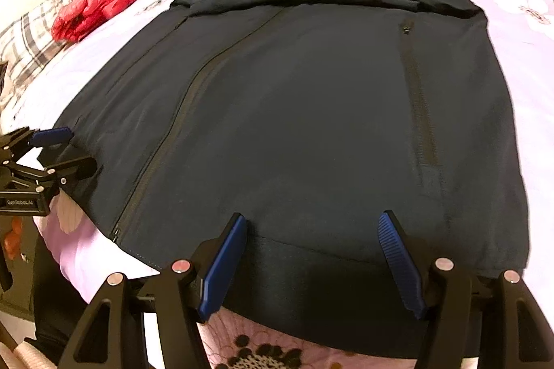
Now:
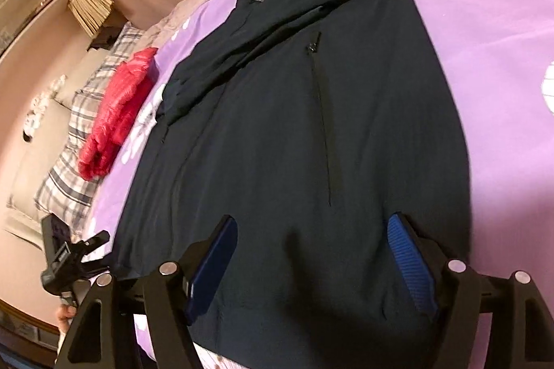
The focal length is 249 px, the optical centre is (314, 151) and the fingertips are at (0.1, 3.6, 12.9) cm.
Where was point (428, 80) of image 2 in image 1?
[502, 115]
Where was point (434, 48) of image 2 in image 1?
[510, 95]
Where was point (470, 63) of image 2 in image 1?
[529, 119]
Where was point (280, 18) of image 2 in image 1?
out of view
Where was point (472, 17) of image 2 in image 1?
[533, 89]
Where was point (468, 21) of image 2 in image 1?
[531, 90]
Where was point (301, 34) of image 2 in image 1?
[394, 13]
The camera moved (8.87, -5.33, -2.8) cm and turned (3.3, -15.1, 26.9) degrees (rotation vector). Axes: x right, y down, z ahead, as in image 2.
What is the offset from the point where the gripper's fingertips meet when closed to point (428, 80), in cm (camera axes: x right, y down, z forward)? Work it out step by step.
Same point in image 1: (502, 115)
Lens distortion: too large to triangulate
Estimated depth ≈ 14.3 cm
Right of the camera ≈ 7.2 cm
Down from the camera ≈ -4.5 cm
Offset = (right, down, depth) - fingertips = (7.2, -4.5, 14.3) - (0.1, 3.6, 12.9) = (7.1, -8.1, 1.4) cm
Between the fingers? no
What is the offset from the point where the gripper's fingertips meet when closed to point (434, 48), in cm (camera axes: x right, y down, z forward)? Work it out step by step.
Same point in image 1: (510, 95)
Lens distortion: too large to triangulate
Estimated depth ≈ 16.6 cm
Right of the camera ≈ 9.4 cm
Down from the camera ≈ -8.0 cm
Offset = (right, down, depth) - fingertips = (9.4, -8.0, 16.6) - (0.1, 3.6, 12.9) = (9.3, -11.6, 3.7) cm
Between the fingers? no
